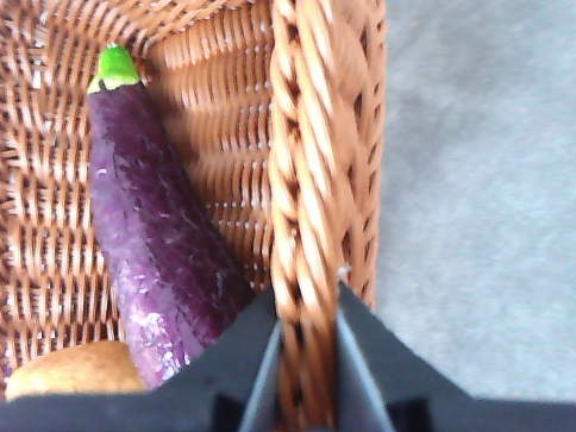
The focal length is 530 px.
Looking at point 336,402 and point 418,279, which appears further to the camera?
point 418,279

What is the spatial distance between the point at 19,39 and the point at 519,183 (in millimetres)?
236

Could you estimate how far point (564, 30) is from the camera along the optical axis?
0.235 m

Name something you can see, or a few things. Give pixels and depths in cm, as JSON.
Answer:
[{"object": "grey table", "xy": [519, 143], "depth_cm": 24.1}, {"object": "purple eggplant", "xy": [156, 239], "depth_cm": 19.8}]

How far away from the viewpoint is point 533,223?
0.235 metres

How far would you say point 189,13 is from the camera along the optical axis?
0.808ft

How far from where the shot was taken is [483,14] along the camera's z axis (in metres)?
0.257

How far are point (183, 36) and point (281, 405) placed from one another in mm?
207

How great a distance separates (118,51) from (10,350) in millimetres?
140

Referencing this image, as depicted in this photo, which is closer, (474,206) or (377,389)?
(377,389)

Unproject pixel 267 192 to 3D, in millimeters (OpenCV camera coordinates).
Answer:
(-8, -9, 209)

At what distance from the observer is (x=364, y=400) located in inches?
3.19

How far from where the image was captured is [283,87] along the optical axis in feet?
0.380

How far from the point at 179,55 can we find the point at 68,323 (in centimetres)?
13.1

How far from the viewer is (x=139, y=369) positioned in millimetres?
189

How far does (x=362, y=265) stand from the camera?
0.506 ft

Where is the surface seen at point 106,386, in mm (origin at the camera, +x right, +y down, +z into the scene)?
(-68, 64, 210)

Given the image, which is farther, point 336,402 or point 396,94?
point 396,94
